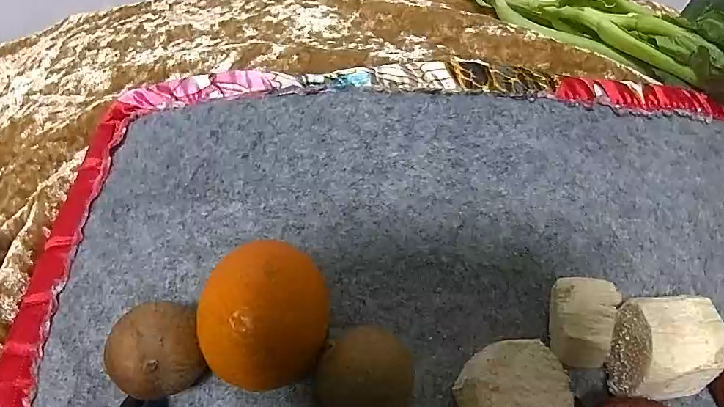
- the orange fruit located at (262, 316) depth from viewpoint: 3 inches
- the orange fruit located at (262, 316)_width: 1 inch
